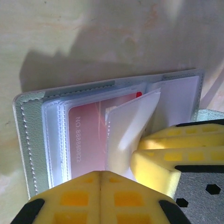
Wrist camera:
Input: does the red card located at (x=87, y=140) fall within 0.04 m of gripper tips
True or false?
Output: true
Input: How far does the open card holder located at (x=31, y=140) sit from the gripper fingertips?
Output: 0.038 m
